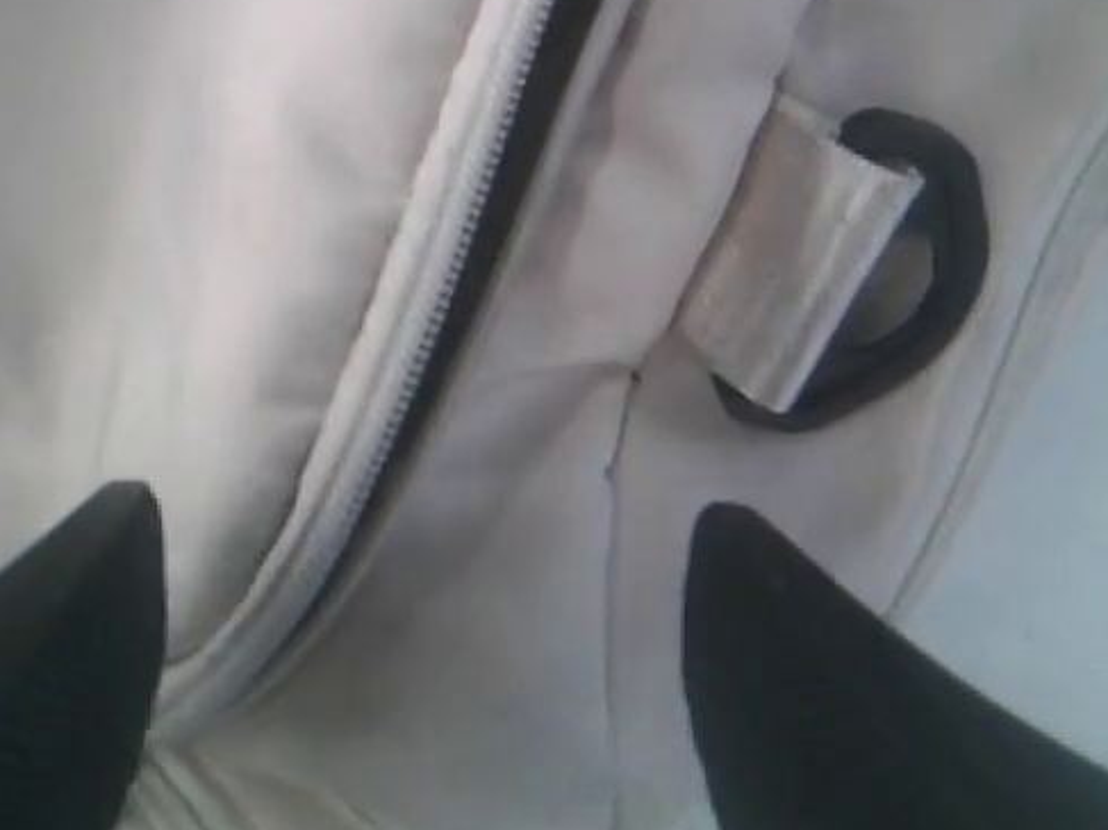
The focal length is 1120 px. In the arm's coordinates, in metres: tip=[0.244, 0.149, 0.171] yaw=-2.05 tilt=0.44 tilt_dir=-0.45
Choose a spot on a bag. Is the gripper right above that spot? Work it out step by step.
Bag: at (462, 183)
Spot straight below the gripper: (424, 534)
Error right in the image: about 0.003 m
Error up in the image: about 0.046 m
Image right, in the arm's axes = (cos(yaw), sin(yaw)) = (cos(-2.05), sin(-2.05)) = (-0.461, -0.887)
Image up, in the arm's axes = (-sin(yaw), cos(yaw)) = (0.887, -0.461)
Move = error right * image right + error up * image up = 0.003 * (-0.461, -0.887) + 0.046 * (0.887, -0.461) = (0.039, -0.024) m
Target = tip + move = (0.244, 0.149) + (0.039, -0.024) = (0.283, 0.125) m
Length of the move = sqrt(0.039^2 + (-0.024)^2) = 0.046 m
Lined up (within 0.02 m)? 0.046 >= 0.02, so no
